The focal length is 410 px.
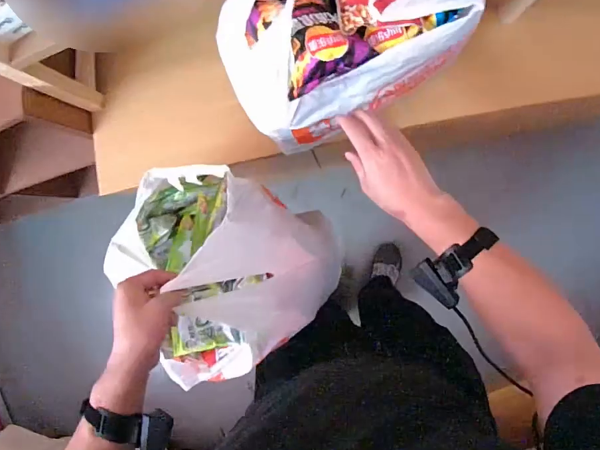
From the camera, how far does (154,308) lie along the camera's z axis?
1.435ft

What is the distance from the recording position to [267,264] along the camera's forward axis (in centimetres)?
57.3

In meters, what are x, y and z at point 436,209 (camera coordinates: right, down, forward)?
(0.159, -0.017, 0.458)

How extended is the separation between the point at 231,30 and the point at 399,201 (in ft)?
1.052

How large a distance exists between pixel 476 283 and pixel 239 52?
1.380 feet

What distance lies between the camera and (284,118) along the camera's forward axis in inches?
21.15

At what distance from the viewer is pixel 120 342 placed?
0.405m

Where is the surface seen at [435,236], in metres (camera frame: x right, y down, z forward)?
(0.160, 0.015, 0.464)

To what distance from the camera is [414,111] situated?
2.934ft

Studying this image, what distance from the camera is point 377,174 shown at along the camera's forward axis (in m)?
0.474

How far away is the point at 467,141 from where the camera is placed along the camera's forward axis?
2.106 metres

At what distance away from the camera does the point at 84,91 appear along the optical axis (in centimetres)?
76.5

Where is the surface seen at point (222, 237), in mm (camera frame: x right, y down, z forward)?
(-108, 18, 556)

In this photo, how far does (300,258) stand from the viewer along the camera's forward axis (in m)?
0.601
